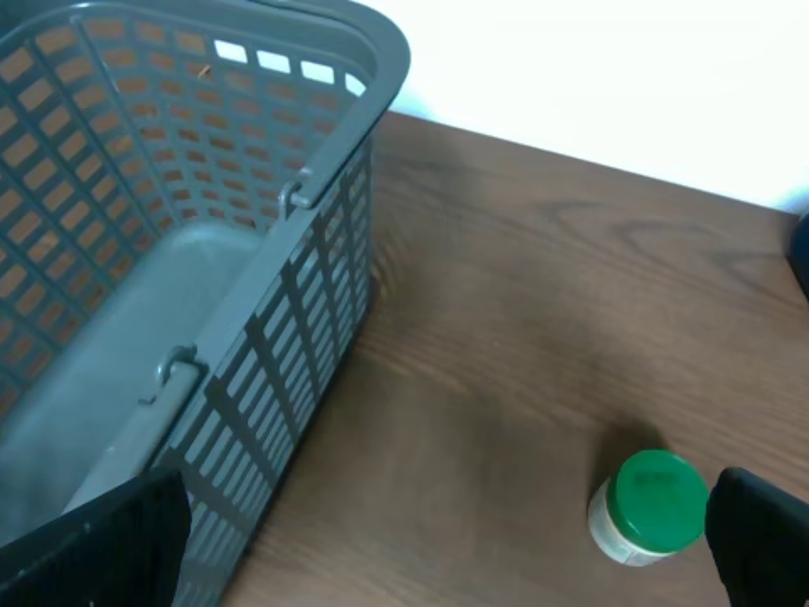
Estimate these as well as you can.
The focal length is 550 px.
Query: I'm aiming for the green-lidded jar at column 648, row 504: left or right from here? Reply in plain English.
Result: Horizontally, the green-lidded jar at column 648, row 504 is offset from the gripper to the right.
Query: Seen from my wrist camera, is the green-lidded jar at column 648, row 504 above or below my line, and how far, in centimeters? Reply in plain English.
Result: On the wrist cam picture, the green-lidded jar at column 648, row 504 is away from where the fingers aim, vertically, by 21.6 centimetres down.
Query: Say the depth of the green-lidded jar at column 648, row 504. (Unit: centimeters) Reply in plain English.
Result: The green-lidded jar at column 648, row 504 lies at roughly 37.4 centimetres from the camera.
